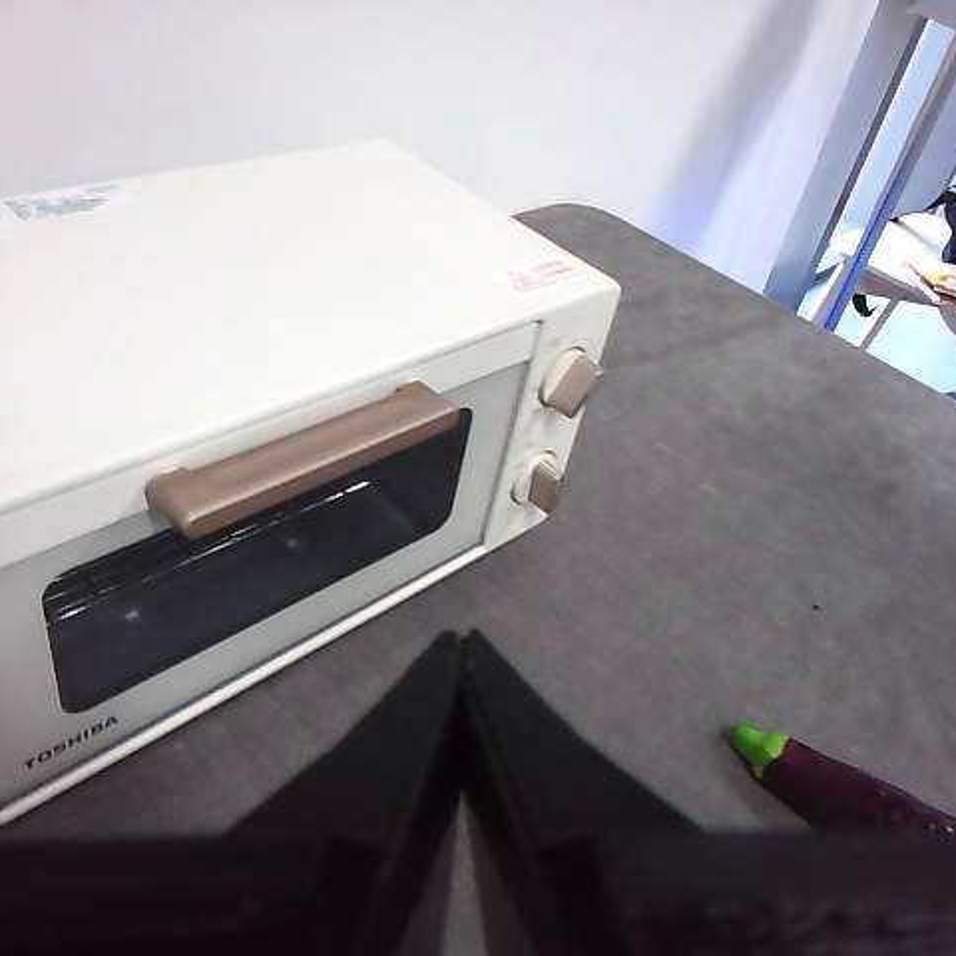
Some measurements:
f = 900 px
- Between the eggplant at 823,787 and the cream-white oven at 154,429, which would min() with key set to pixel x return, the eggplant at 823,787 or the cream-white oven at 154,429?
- The cream-white oven.
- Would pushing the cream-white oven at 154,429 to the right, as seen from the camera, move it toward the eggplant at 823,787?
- Yes.
